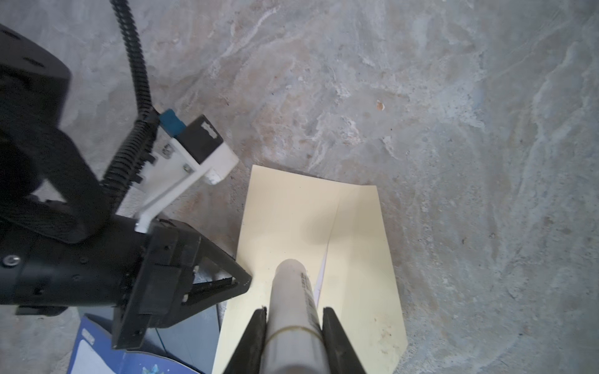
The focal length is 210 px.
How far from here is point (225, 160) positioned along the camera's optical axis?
17.4 centimetres

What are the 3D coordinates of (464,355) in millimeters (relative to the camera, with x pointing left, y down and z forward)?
(-143, 116, 170)

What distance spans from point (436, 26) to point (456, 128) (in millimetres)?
108

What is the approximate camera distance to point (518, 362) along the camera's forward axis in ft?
0.534

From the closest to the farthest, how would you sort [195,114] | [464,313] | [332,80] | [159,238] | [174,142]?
[159,238]
[174,142]
[464,313]
[332,80]
[195,114]

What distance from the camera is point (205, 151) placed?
16.4 cm

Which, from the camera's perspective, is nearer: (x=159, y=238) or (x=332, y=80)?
(x=159, y=238)

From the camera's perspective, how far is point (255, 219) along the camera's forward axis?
22.3 cm

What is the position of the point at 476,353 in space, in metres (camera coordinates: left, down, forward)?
(-0.152, 0.114, 0.169)

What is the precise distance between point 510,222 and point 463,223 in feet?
0.115

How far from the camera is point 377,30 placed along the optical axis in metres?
0.232

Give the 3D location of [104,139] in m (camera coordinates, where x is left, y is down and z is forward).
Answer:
(0.253, -0.081, 0.290)

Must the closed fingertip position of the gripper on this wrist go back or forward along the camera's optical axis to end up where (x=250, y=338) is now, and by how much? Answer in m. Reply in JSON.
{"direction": "back", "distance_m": 0.020}

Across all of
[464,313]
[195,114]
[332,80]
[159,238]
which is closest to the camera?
[159,238]

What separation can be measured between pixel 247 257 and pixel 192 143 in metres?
0.117

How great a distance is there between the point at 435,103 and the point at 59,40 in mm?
561

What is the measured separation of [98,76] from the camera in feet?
1.029

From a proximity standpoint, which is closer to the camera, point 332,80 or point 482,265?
point 482,265

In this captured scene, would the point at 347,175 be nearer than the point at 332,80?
Yes

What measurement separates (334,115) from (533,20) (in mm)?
198

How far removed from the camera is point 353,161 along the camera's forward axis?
214mm

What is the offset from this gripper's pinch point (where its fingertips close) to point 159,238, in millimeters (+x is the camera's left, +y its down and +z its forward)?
(75, -30, 30)

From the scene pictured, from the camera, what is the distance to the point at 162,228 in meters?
0.126

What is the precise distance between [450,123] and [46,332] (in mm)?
507

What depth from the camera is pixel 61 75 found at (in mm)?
105

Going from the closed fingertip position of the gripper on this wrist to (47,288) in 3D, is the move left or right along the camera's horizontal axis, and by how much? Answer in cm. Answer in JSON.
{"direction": "left", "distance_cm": 12.6}

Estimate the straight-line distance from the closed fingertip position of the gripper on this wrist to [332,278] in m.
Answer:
0.115
